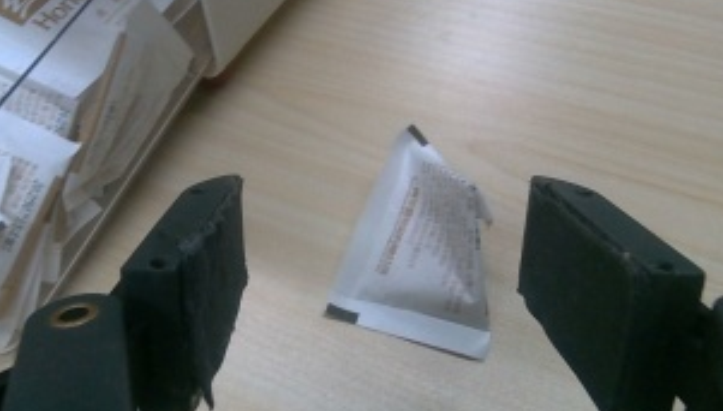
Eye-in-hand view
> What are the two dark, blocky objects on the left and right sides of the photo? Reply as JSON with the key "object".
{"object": "gripper fingers"}
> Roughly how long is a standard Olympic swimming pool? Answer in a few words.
50 metres
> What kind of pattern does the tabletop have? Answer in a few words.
Light wood grain
> Range to the surface at 556,174? Don't use digits.
nineteen centimetres
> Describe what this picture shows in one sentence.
A white paper packet with brown print lies on a light wooden surface between two dark gripper fingers, with a container of similar packets at the upper left.
